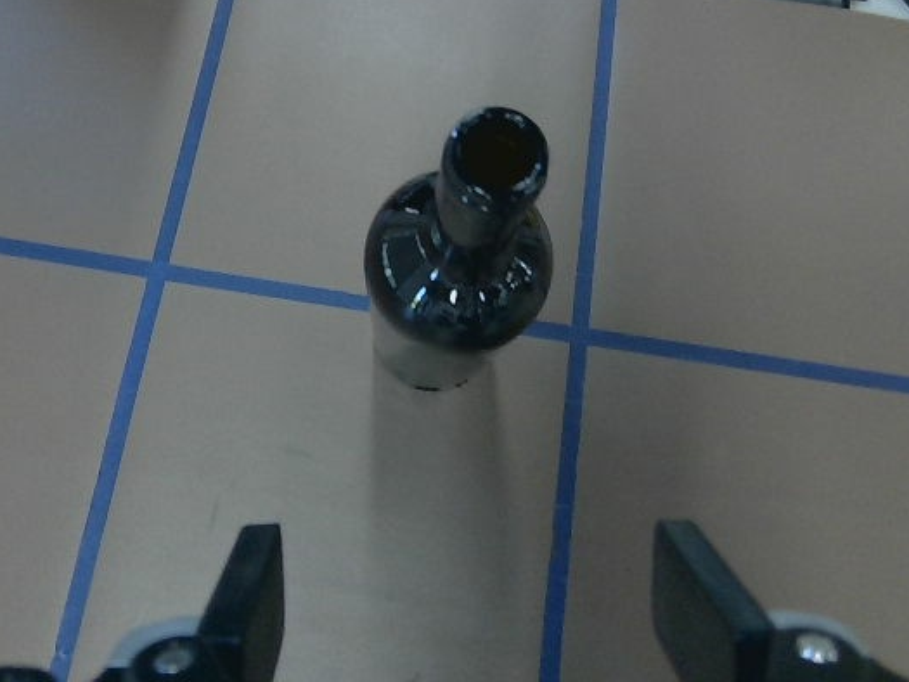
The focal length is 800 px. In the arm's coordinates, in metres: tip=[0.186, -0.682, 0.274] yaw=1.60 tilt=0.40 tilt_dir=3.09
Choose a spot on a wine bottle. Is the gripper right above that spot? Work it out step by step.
Wine bottle: at (461, 276)
Going straight down, the gripper lands at: (410, 529)
Gap right in the image: about 0.011 m
Gap up in the image: about 0.085 m
Image right, in the arm's axes = (cos(yaw), sin(yaw)) = (cos(1.60), sin(1.60)) = (-0.029, 1.000)
Image up, in the arm's axes = (-sin(yaw), cos(yaw)) = (-1.000, -0.029)
Move = gap right * image right + gap up * image up = 0.011 * (-0.029, 1.000) + 0.085 * (-1.000, -0.029) = (-0.085, 0.009) m
Goal = tip + move = (0.186, -0.682) + (-0.085, 0.009) = (0.101, -0.673) m
Distance to move = sqrt((-0.085)^2 + 0.009^2) = 0.085 m
Lined up (within 0.02 m)? 0.085 >= 0.02, so no
